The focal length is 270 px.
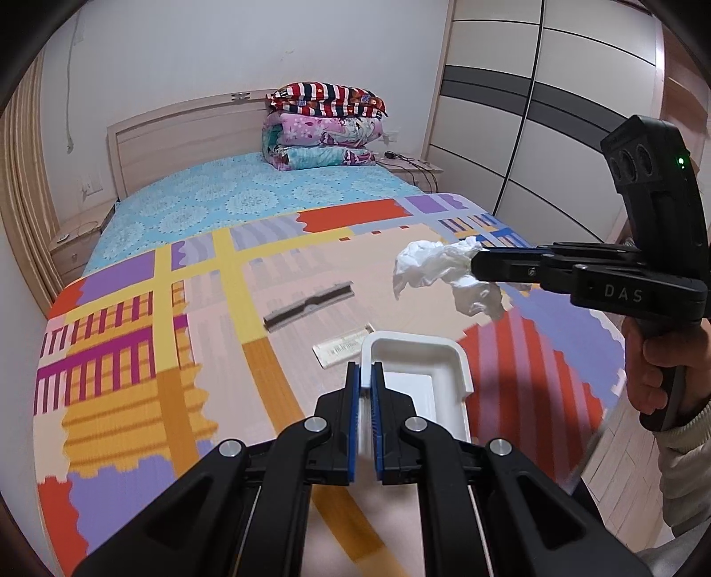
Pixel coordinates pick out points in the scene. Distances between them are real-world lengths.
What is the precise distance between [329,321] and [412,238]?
195 millimetres

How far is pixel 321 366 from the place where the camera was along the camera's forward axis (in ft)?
0.73

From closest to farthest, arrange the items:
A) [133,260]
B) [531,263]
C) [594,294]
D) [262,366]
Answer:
[594,294]
[531,263]
[262,366]
[133,260]

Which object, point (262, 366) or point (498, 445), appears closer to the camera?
point (498, 445)

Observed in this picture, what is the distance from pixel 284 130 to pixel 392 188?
0.65 m

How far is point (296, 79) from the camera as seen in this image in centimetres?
128.2

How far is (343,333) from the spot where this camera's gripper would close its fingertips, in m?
0.12

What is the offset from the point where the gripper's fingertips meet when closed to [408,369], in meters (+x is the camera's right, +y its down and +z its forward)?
(0.023, -0.001, 0.005)

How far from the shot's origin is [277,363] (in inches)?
8.54

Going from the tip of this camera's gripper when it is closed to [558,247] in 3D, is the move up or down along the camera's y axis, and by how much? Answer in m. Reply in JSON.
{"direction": "up", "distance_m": 0.074}

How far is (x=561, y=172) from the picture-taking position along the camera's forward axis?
1201 millimetres

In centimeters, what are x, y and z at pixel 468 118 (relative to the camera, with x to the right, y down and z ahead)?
(81.1, -142.9, 163.1)

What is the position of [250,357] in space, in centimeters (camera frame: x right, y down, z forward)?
(-9.6, 4.6, 21.6)

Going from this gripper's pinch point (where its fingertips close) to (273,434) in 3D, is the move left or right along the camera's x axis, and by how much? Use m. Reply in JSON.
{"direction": "left", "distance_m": 0.065}

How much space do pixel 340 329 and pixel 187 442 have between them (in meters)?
0.17

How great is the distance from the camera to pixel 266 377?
0.21 m

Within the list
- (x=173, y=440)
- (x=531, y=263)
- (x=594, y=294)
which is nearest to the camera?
(x=594, y=294)

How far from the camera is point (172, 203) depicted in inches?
38.66

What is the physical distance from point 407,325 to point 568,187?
1694 millimetres

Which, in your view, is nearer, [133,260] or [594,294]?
[594,294]

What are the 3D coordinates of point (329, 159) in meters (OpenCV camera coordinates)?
(-0.189, -0.805, 1.361)

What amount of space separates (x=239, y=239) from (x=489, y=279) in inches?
12.03

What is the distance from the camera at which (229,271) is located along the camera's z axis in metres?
0.28

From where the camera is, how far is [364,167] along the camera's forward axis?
58.31 inches

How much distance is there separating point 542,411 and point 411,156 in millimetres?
2349

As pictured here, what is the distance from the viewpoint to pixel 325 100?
44.98 inches

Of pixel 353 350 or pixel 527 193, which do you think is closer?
pixel 353 350
